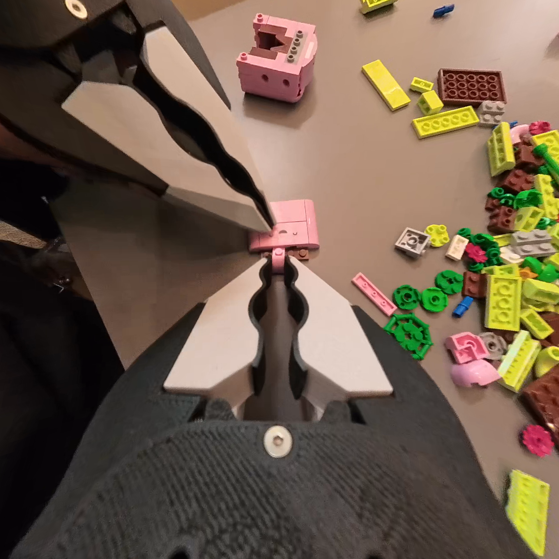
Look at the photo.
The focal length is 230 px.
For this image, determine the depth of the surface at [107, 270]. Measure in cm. roughly 15.9 cm
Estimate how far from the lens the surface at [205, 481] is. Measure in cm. roughly 4.4 cm
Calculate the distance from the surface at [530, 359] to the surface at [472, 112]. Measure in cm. roughly 18.2 cm
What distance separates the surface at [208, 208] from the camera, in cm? roughly 11.9 cm
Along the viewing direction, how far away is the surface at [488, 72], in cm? roughly 18.9 cm
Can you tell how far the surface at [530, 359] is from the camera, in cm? roughly 13.7 cm
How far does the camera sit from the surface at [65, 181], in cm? roughly 17.2 cm
